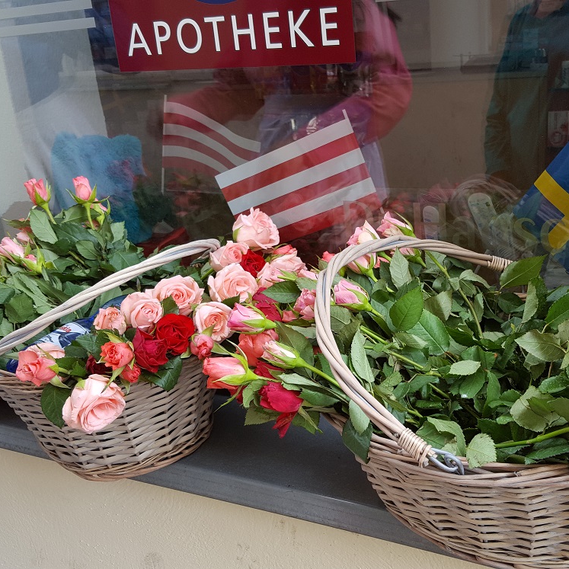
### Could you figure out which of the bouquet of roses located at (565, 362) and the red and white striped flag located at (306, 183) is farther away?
The red and white striped flag.

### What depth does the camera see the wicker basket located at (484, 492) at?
Approximately 74.0 centimetres.

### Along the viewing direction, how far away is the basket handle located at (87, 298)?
Approximately 95.0 centimetres.

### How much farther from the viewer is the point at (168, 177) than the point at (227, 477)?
Approximately 30.4 centimetres.

